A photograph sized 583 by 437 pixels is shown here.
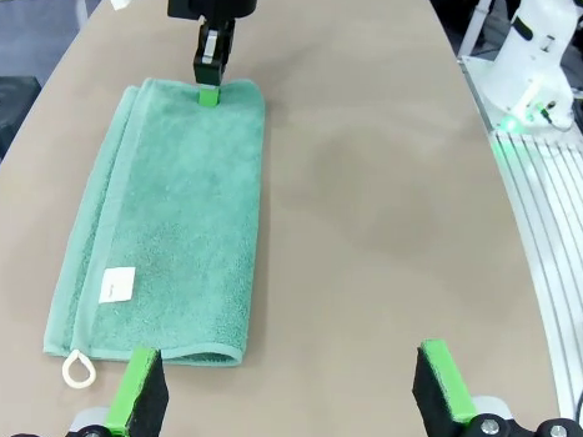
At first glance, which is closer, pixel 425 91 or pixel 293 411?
pixel 293 411

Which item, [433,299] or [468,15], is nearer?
[433,299]

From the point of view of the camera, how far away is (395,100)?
573 millimetres

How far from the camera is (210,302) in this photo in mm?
381

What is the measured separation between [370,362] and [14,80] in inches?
56.56

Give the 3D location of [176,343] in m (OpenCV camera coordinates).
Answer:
(-0.095, 0.103, 0.355)

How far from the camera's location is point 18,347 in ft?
1.099

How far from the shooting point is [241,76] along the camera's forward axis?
57.1 cm

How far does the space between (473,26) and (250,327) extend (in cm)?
200.9

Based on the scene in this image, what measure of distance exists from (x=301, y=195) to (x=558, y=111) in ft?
2.083

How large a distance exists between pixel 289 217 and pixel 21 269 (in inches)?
10.55

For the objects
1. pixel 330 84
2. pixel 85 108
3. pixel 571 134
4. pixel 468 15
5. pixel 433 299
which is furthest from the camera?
pixel 468 15

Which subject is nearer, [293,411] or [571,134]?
[293,411]

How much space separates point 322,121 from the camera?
532 millimetres

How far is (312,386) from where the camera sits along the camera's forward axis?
0.348m

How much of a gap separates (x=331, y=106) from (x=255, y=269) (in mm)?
248

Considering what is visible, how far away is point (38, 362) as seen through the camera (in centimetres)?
33.0

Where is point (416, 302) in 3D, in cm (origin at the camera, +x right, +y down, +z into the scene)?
(11.5, 7.7, 40.1)

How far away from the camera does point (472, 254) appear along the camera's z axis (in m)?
0.440

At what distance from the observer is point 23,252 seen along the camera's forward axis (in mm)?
390

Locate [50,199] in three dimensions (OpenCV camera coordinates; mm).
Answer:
(-253, -22, 431)

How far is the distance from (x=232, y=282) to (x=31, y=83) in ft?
4.124

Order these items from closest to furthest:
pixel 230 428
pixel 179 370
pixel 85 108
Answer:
pixel 230 428 < pixel 179 370 < pixel 85 108
